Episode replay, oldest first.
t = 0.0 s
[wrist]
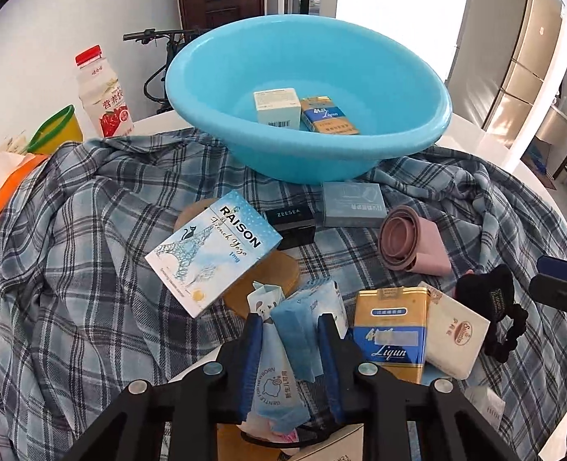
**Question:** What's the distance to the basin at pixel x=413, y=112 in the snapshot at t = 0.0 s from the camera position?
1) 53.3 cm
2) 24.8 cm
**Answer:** 2

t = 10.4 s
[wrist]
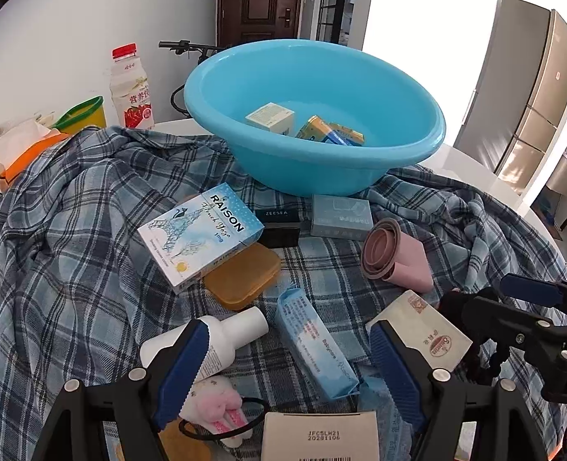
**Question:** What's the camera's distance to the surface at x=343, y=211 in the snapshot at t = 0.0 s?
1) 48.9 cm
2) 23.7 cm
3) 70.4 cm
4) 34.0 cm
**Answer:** 2

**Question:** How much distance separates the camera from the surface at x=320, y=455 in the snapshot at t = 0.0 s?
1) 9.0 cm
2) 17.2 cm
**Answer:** 1

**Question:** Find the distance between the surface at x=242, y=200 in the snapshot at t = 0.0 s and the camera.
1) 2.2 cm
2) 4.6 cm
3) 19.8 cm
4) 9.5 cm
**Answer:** 3

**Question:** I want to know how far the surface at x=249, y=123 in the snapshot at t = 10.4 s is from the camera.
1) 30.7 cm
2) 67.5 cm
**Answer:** 1

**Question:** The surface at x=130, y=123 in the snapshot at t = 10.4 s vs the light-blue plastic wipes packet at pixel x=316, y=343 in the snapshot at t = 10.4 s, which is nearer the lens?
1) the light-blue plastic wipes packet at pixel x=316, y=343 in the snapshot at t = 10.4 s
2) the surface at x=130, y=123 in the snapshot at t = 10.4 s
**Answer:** 1

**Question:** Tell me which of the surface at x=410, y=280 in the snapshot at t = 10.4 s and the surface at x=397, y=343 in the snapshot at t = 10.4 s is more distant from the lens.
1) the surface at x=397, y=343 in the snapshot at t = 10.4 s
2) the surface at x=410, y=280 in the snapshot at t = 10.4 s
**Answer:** 2

